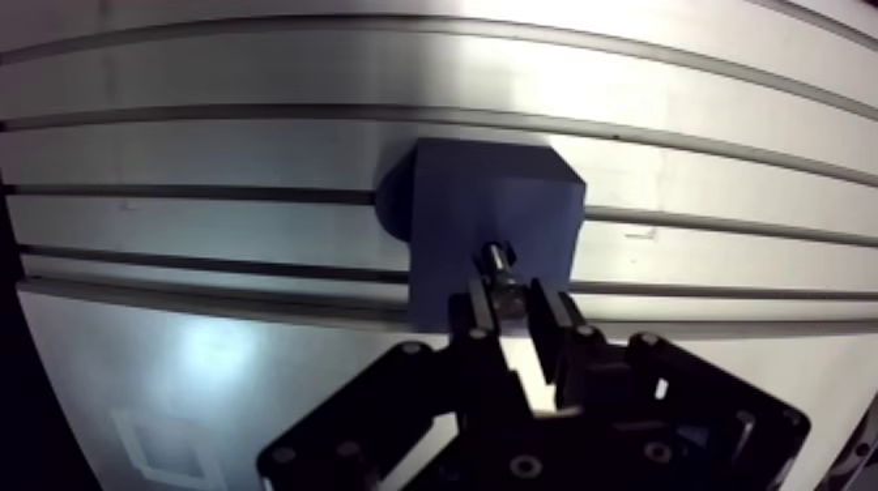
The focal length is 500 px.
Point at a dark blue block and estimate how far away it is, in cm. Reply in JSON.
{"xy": [490, 209], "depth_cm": 21.4}
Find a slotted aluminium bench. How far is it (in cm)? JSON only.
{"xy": [196, 142], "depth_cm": 27.2}
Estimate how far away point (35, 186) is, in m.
0.29
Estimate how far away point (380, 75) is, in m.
0.26
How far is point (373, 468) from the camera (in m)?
0.10
